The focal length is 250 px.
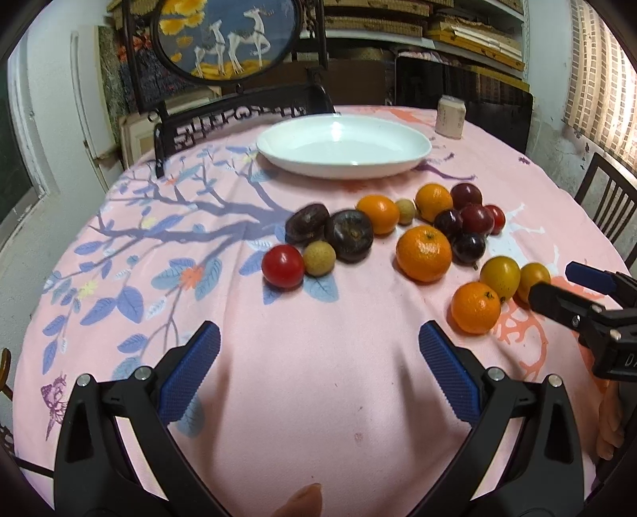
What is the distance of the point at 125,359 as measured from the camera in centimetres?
13.0

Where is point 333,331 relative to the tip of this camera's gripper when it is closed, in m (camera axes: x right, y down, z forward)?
(0.010, 0.017, 0.024)

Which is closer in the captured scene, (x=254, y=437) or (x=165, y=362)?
(x=165, y=362)

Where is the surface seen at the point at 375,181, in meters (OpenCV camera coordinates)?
(0.069, -0.087, 0.287)

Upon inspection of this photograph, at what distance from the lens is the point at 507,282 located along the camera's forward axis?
0.141 meters

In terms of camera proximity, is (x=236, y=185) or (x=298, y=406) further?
(x=236, y=185)

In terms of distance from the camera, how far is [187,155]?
0.394 m

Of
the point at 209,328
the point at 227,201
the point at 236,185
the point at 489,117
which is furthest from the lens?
the point at 489,117

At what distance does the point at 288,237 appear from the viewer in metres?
0.215

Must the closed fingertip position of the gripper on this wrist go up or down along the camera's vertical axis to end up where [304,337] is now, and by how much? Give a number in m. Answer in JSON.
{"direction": "down", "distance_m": 0.021}

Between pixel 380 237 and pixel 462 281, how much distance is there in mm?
84

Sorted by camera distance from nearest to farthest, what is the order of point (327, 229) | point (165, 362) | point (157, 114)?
1. point (165, 362)
2. point (327, 229)
3. point (157, 114)

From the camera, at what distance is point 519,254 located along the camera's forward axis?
0.634 feet

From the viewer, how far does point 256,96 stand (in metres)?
0.417

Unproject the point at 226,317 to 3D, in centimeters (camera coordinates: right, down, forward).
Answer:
(-6.6, 4.6, 16.2)

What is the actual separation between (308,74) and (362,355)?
1.778 ft

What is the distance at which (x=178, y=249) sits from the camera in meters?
0.216

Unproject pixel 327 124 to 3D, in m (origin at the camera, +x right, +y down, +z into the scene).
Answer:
(0.016, -0.240, 0.416)

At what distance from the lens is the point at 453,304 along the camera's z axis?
148 mm

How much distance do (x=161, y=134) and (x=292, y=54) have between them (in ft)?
3.210

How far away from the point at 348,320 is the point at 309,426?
0.075 meters

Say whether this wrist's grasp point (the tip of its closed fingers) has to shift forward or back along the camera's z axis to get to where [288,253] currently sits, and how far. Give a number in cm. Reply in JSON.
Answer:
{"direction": "forward", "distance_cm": 4.1}

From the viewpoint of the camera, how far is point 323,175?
0.857 feet

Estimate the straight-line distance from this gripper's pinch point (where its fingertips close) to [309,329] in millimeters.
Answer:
31

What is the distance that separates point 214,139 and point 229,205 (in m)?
0.276

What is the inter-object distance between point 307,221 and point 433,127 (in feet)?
1.627

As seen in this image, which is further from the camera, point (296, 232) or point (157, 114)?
point (157, 114)
